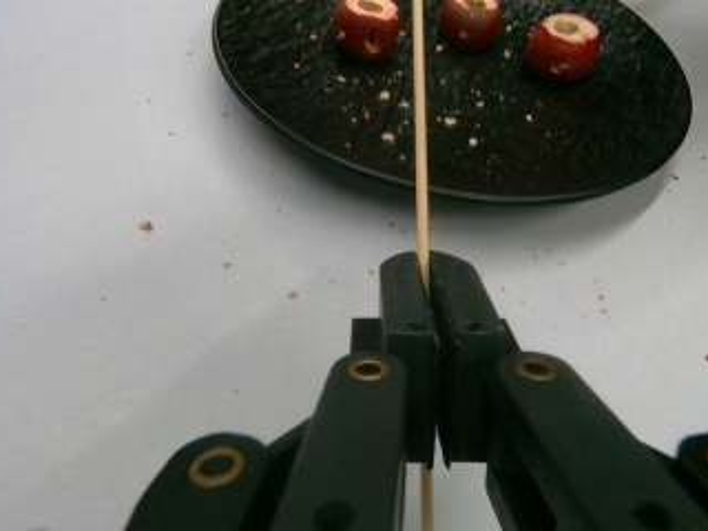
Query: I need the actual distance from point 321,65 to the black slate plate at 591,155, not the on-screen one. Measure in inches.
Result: 4.6 inches.
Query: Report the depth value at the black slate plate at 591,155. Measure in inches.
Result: 7.0 inches.
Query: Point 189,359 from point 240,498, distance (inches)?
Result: 3.6 inches.
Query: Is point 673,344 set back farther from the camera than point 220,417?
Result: Yes.
